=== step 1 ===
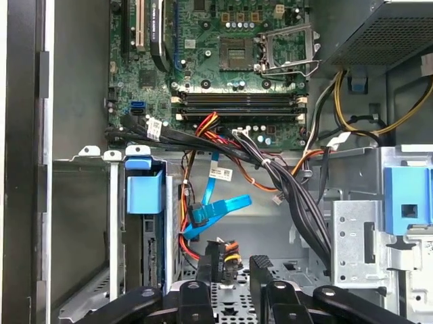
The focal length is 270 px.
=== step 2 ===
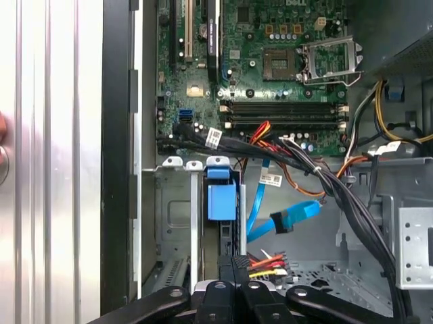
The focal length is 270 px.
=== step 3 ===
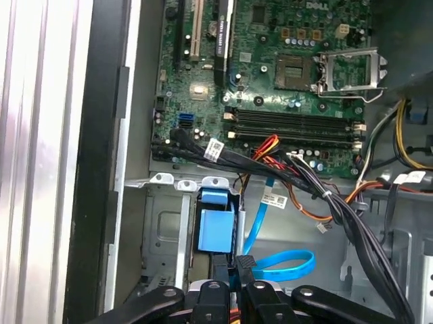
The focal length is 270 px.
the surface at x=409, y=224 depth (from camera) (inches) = 8.9
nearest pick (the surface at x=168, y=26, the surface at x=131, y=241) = surface at x=131, y=241
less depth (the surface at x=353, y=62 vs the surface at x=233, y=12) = surface at x=233, y=12
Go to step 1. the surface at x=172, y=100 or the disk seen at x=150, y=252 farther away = surface at x=172, y=100
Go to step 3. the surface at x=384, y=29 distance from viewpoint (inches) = 11.8
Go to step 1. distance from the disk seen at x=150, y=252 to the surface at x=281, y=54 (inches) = 10.9
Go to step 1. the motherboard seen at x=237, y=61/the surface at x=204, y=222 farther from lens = motherboard seen at x=237, y=61
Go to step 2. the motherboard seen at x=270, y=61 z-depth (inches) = 13.6
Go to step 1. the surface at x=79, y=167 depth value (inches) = 10.3
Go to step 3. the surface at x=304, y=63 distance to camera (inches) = 12.4
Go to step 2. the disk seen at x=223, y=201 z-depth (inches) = 8.0
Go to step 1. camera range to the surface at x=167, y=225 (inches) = 7.8
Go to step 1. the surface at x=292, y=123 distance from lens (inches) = 13.0
